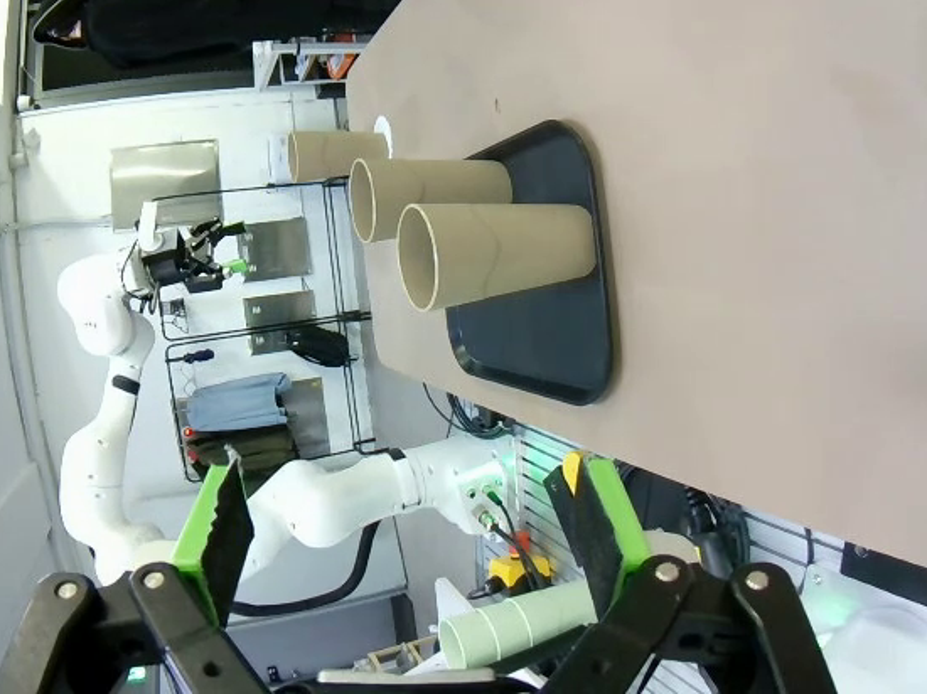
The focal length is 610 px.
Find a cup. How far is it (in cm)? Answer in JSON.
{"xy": [385, 187], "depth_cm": 57.0}
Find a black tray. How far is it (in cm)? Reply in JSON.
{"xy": [538, 341], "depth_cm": 62.4}
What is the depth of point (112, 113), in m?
3.960
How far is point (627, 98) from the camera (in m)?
0.443
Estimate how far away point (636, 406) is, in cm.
48.7
